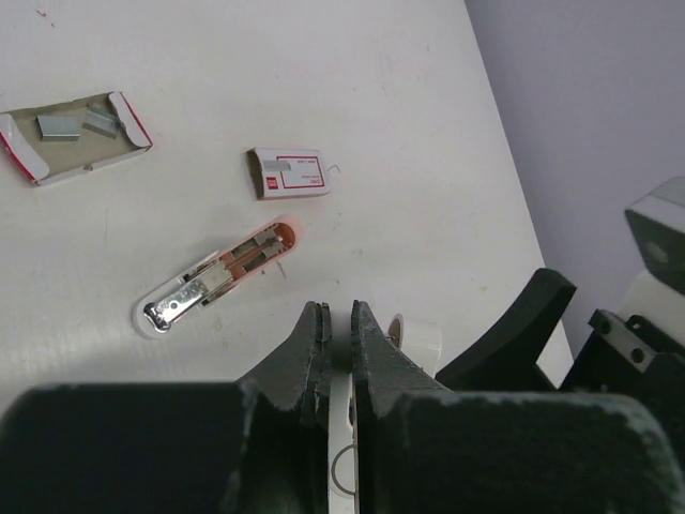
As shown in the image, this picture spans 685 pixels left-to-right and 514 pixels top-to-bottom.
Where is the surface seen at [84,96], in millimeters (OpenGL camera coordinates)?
(-160, 102, -256)

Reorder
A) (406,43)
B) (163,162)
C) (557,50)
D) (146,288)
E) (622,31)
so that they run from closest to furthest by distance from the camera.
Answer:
(146,288), (163,162), (406,43), (622,31), (557,50)

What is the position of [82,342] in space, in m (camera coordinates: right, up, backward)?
(-0.141, -0.044, -0.225)

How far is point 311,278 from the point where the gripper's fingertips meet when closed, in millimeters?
193

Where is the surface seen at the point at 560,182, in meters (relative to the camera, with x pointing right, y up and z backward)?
(0.340, 0.123, -0.651)

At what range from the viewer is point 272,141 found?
0.35 metres

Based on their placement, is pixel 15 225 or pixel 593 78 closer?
pixel 15 225

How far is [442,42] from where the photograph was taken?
1.977 feet

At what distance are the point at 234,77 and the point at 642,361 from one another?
1.078 ft

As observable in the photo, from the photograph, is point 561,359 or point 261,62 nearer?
point 261,62

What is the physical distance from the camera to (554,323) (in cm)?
20.6

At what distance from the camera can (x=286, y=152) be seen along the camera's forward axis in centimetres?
33.7

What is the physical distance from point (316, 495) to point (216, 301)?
22.0 centimetres

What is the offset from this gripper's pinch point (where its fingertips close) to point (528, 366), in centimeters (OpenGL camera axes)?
(9.4, -3.6, -6.3)

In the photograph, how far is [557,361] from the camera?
23.71 inches

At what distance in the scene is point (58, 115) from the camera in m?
0.24

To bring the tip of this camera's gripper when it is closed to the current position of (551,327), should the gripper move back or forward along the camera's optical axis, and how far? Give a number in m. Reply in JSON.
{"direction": "forward", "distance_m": 0.057}

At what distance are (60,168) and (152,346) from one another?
115 millimetres

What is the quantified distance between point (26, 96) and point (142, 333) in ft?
0.49

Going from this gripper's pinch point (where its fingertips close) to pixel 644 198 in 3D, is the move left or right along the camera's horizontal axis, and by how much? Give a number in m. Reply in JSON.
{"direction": "right", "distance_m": 0.114}

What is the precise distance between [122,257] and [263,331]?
4.13 inches

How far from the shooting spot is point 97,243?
242 mm

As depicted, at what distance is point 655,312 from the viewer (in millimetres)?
175

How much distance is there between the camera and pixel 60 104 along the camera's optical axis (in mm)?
242

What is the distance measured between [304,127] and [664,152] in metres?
0.50

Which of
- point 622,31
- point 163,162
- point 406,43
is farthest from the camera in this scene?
point 622,31

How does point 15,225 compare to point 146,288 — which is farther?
point 146,288
